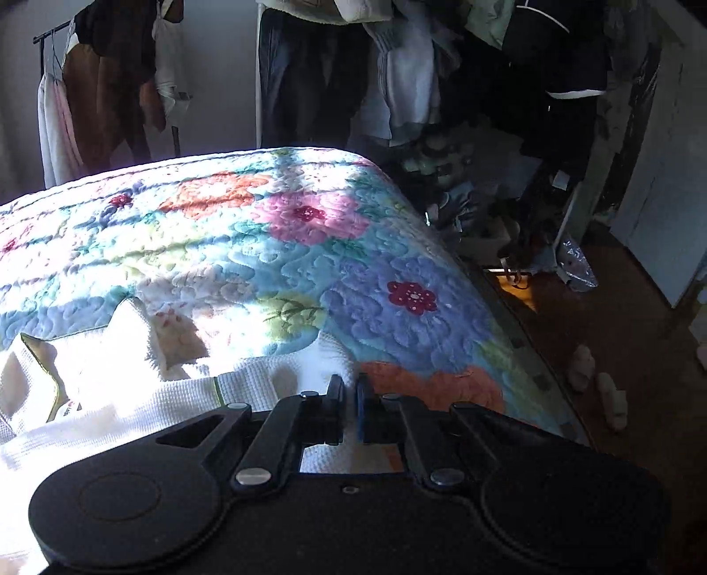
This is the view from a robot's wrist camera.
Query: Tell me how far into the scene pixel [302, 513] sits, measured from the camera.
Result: roughly 0.048m
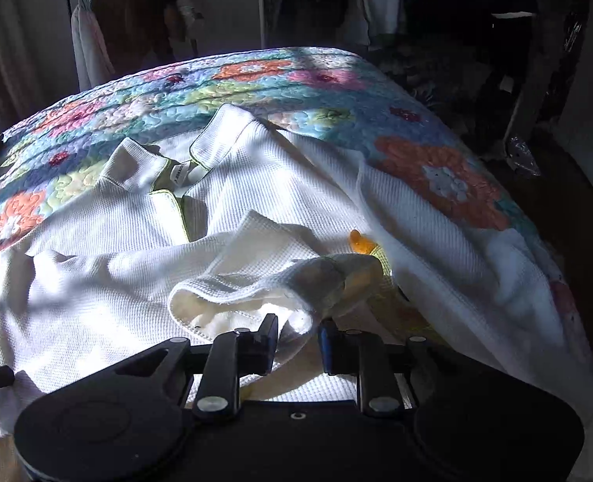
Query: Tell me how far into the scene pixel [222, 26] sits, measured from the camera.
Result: roughly 0.895m
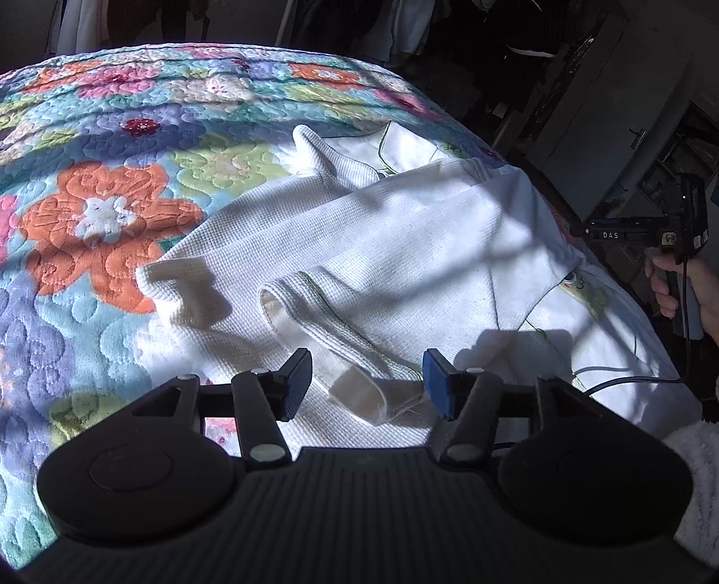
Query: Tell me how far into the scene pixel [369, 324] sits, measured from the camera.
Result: roughly 0.238m
